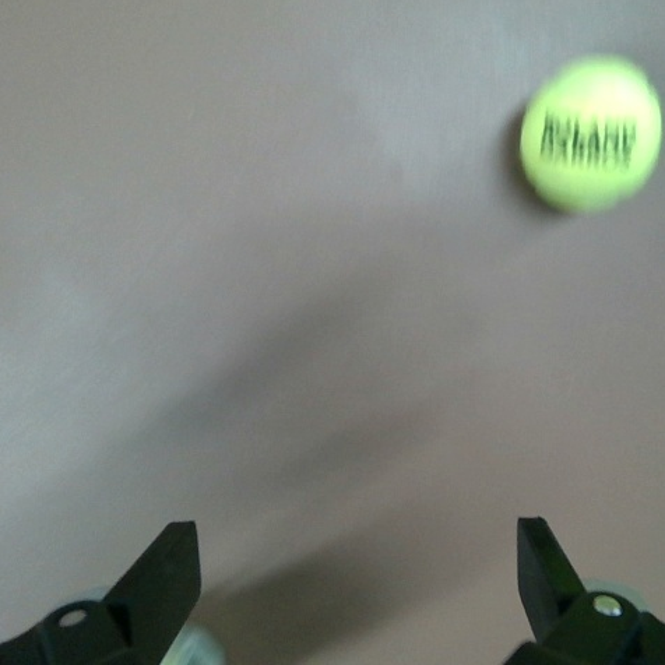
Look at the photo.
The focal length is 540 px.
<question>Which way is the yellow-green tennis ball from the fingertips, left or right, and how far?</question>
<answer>Right 103mm.</answer>
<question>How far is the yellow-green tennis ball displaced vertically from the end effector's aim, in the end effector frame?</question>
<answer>Up 143mm.</answer>
